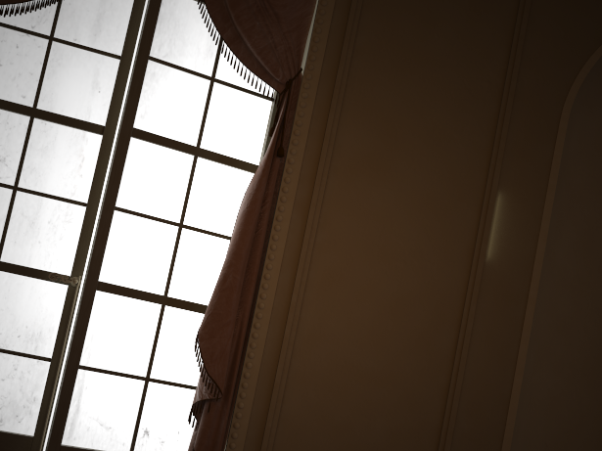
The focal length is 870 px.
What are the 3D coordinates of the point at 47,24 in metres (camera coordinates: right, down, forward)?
(-1.01, -0.80, 3.51)

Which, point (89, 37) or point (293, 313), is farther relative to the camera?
point (89, 37)

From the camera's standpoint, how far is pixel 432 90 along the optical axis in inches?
137

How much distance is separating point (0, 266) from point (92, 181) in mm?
488

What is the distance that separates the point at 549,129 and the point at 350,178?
0.79 metres

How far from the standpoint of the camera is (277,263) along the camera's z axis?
337cm

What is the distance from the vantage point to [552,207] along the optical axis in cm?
334

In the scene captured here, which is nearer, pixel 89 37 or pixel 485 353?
pixel 485 353

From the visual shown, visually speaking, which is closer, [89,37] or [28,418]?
[28,418]

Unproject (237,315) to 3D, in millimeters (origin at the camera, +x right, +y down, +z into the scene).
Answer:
(-242, 343, 3287)

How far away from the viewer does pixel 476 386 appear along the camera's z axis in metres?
3.25

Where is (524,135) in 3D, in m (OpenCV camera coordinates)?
(0.87, -0.35, 3.41)

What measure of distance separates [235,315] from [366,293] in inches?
20.4

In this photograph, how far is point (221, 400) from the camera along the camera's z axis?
10.6 feet

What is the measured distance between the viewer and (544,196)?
3.34m

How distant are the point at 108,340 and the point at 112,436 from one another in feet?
1.23

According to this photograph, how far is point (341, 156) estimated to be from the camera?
3453 mm

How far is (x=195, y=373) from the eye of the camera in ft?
11.5

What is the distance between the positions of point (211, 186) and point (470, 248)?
3.52 ft

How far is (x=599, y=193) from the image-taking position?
362cm

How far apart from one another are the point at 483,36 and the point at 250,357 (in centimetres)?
157
